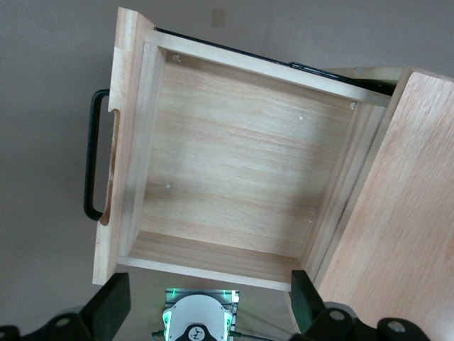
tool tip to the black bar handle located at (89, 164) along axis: 179 mm.
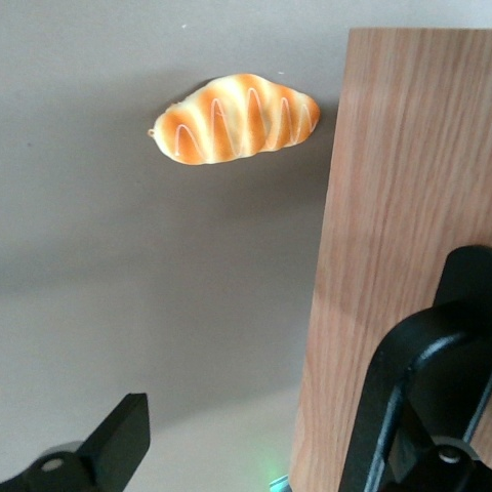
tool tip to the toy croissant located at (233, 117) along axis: 151 mm.
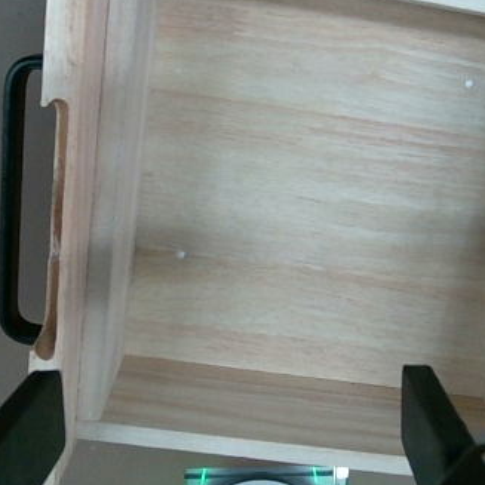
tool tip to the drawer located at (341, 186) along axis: 209 mm.
